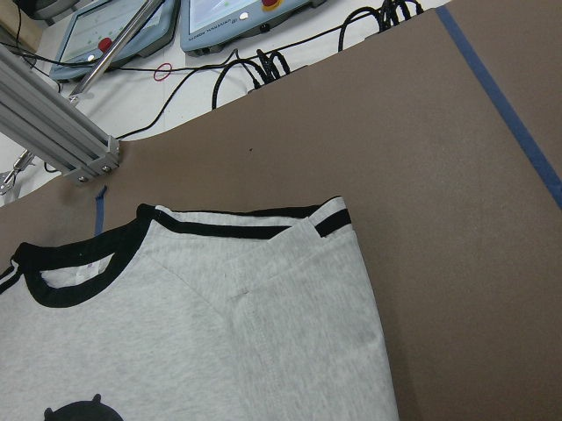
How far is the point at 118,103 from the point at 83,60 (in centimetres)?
14.4

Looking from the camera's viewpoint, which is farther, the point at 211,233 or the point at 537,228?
the point at 211,233

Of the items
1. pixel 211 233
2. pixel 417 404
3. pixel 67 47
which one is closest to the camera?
pixel 417 404

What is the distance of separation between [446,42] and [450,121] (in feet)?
0.30

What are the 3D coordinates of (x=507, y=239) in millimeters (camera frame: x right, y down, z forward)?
(151, 20, 273)

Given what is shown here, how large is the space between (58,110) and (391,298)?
0.35 m

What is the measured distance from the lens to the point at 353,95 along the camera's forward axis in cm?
38.6

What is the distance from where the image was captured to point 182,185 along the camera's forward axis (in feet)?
1.37

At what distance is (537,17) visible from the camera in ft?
1.14

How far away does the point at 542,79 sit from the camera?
1.045ft

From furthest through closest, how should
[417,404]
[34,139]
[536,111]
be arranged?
1. [34,139]
2. [536,111]
3. [417,404]

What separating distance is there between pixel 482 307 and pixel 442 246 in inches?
1.89

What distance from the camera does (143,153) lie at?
1.513ft

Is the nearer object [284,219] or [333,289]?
[333,289]

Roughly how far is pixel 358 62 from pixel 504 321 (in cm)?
27.1

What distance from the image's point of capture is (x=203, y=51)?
0.69 metres

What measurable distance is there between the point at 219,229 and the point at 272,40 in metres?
0.40

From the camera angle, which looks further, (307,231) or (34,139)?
(34,139)

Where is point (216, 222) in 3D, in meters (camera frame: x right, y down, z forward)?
(-0.060, 0.012, 0.369)

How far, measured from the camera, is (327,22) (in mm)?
612

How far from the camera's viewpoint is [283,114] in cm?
40.9

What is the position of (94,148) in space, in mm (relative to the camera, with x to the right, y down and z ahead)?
(-201, -65, 435)

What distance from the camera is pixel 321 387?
27.2cm
